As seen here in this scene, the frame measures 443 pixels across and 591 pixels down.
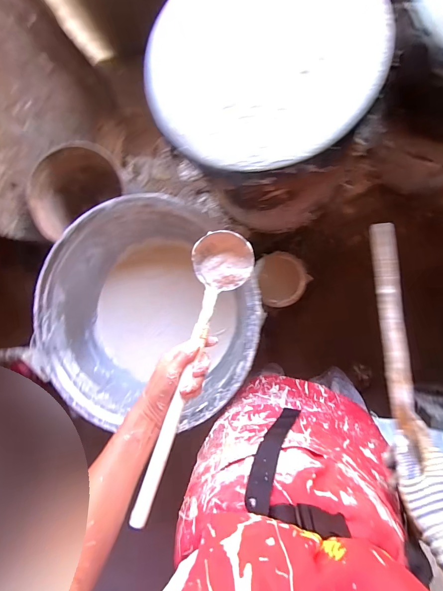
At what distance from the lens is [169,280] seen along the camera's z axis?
86.1cm

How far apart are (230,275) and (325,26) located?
422mm

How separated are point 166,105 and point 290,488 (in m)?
0.610

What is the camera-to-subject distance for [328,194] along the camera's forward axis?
0.916 meters

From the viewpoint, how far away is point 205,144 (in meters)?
0.540

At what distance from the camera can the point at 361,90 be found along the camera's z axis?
0.486 m

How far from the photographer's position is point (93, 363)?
0.863 m

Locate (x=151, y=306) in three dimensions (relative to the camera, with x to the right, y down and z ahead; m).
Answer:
(-0.190, 0.029, 0.877)

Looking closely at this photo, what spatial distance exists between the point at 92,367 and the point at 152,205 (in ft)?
1.473

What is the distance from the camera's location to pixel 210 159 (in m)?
0.539

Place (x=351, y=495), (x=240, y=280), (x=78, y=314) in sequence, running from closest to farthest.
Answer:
(x=351, y=495), (x=240, y=280), (x=78, y=314)

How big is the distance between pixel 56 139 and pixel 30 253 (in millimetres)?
761

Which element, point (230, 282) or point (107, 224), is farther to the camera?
point (107, 224)

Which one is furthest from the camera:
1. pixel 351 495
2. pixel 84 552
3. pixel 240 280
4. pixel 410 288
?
pixel 410 288

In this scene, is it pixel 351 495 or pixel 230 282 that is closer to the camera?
pixel 351 495

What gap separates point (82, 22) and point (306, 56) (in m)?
1.385

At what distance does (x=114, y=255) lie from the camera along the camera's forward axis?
2.851 ft

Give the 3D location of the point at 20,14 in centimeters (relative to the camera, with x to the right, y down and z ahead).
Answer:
(-64.1, -89.6, 103.7)

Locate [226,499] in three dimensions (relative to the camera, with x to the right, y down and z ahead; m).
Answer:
(0.006, 0.248, 0.398)

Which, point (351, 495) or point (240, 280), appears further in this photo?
point (240, 280)

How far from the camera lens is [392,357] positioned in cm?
45.7

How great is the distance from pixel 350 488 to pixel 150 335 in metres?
0.613

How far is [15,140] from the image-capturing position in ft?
3.404
